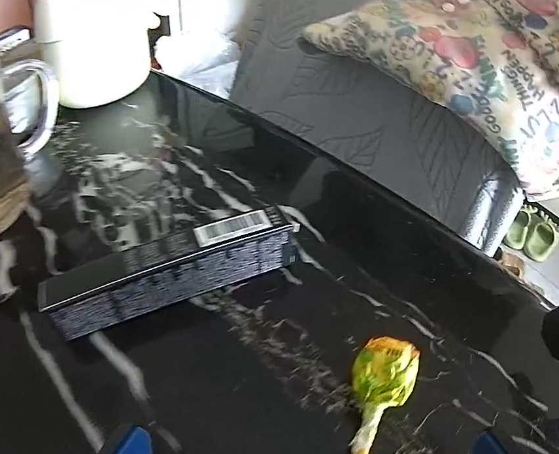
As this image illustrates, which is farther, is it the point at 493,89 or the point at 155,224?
the point at 493,89

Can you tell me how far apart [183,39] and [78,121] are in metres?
1.745

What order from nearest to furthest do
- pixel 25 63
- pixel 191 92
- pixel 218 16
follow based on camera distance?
pixel 25 63, pixel 191 92, pixel 218 16

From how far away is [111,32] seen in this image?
0.949 feet

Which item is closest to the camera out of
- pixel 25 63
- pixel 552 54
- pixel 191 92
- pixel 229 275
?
pixel 229 275

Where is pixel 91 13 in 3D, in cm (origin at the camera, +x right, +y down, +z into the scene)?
(-15.1, -18.0, 26.6)

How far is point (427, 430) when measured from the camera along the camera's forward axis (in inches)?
5.44

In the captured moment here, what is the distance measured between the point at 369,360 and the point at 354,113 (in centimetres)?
33.6

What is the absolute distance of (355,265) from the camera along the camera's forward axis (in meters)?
0.200

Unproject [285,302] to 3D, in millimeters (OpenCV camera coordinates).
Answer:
(3, 35, 183)

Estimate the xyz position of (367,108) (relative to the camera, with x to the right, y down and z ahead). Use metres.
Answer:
(0.091, -0.129, 0.411)

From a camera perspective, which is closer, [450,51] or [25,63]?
[25,63]

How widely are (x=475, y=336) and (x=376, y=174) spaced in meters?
0.262

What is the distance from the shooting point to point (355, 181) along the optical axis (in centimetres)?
25.1

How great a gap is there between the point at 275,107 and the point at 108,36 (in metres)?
0.241

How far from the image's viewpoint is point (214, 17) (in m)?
1.920

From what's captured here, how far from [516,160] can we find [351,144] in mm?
186

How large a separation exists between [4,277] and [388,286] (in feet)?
0.705

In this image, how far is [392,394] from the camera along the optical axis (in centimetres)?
13.1

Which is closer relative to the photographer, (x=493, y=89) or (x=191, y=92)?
(x=493, y=89)

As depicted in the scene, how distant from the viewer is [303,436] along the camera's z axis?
0.138 meters

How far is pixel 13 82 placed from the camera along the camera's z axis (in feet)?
0.882

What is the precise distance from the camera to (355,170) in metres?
0.262
